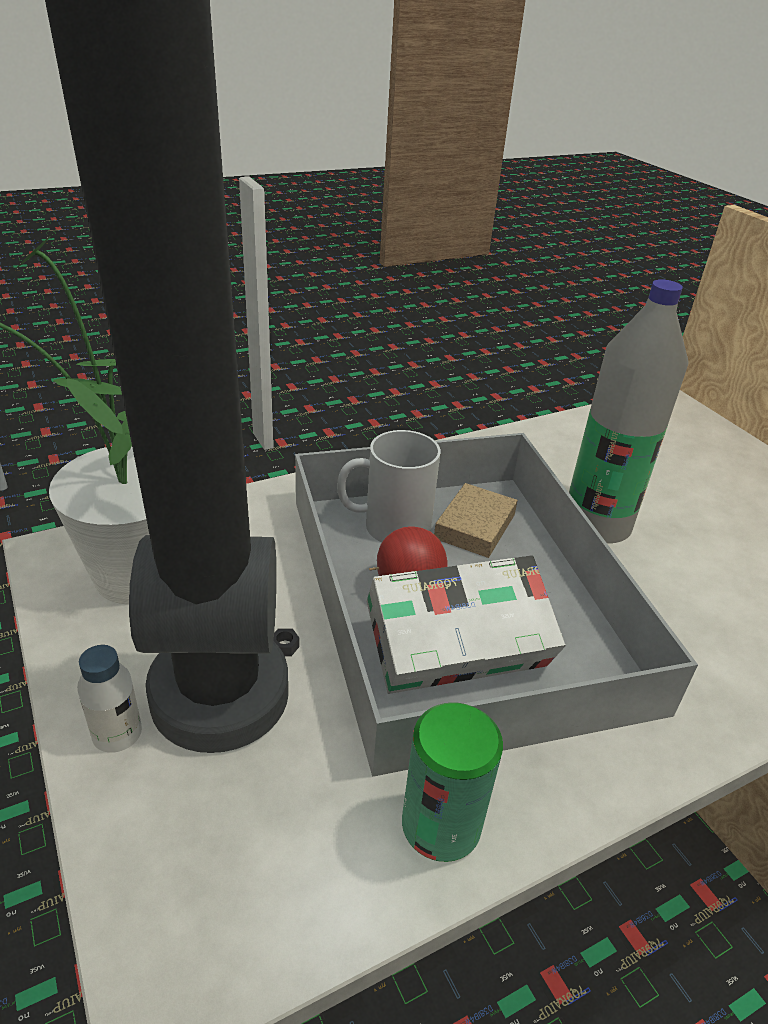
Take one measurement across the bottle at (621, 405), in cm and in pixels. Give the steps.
True span ~ 8.5 cm
Endpoints: (594, 396), (668, 421)
Span in the image = sqrt((668 - 594)**2 + (421 - 396)**2) = 78 px
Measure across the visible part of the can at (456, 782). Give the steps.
True span ~ 6.3 cm
Endpoints: (407, 776), (492, 788)
Span in the image = sqrt((492 - 407)**2 + (788 - 776)**2) = 86 px
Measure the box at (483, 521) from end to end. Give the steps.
True span ~ 7.6 cm
Endpoints: (446, 508), (505, 529)
Span in the image = sqrt((505 - 446)**2 + (529 - 508)**2) = 63 px
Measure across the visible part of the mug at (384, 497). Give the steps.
True span ~ 13.2 cm
Endpoints: (379, 541), (393, 431)
Span in the image = sqrt((393 - 379)**2 + (541 - 431)**2) = 111 px
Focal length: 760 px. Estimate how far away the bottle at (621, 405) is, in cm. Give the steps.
Depth = focal length * true span / span in the image = 760 * 8.5 / 78 = 82.8 cm
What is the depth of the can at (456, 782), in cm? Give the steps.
Depth = focal length * true span / span in the image = 760 * 6.3 / 86 = 55.7 cm
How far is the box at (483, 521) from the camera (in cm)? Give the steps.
Depth = focal length * true span / span in the image = 760 * 7.6 / 63 = 91.7 cm
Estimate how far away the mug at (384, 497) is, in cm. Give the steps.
Depth = focal length * true span / span in the image = 760 * 13.2 / 111 = 90.4 cm
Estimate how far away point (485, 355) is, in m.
3.04
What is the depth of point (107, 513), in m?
0.72
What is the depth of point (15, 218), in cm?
401.4
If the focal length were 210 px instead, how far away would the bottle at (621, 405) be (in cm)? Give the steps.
Depth = focal length * true span / span in the image = 210 * 8.5 / 78 = 22.9 cm
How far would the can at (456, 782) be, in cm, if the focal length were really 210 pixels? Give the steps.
Depth = focal length * true span / span in the image = 210 * 6.3 / 86 = 15.4 cm
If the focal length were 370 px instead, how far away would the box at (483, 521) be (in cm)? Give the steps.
Depth = focal length * true span / span in the image = 370 * 7.6 / 63 = 44.6 cm
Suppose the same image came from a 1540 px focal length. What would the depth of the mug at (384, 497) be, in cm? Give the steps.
Depth = focal length * true span / span in the image = 1540 * 13.2 / 111 = 183.1 cm
